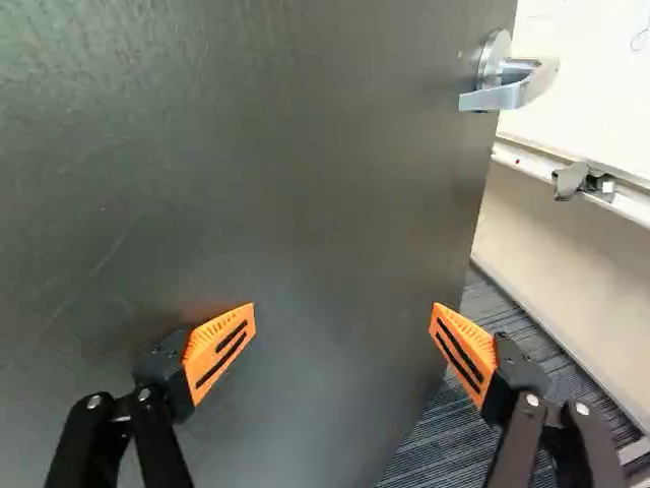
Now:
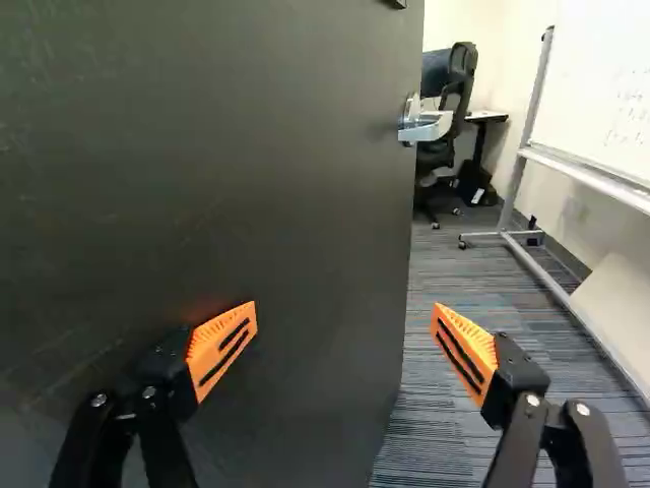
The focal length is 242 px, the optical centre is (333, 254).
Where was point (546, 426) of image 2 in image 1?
on the gripper
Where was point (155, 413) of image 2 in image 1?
on the gripper
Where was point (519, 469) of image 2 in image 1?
on the gripper
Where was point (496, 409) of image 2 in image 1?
on the gripper
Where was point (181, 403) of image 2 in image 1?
on the gripper
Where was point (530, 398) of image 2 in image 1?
on the gripper
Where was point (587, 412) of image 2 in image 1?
on the gripper
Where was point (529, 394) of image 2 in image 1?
on the gripper
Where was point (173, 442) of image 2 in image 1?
on the gripper
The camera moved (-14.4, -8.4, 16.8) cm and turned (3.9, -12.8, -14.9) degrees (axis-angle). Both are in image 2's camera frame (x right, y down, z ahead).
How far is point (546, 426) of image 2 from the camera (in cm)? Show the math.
Match in image 1: it moves with the camera, so can't triangulate
Estimated depth ≈ 9.7 cm
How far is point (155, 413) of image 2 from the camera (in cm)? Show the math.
Match in image 1: it moves with the camera, so can't triangulate
Estimated depth ≈ 9.5 cm
